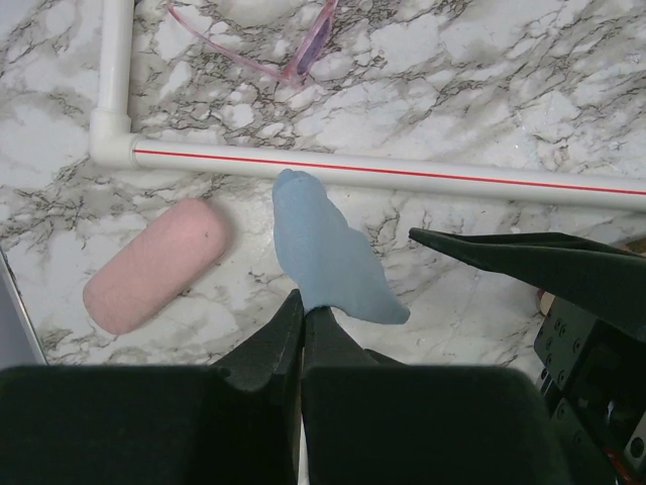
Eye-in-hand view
Checking: how far is point 499,122 from my camera right now?
A: 6.2 in B: 27.0 in C: 13.0 in

C: 13.0 in

how much further is point 35,268 than point 566,75 from the cam
A: 13.1 in B: 25.4 in C: 6.7 in D: 3.5 in

D: 3.5 in

Camera-to-point 586,190 range?
A: 5.9 in B: 11.7 in C: 3.0 in

B: 11.7 in

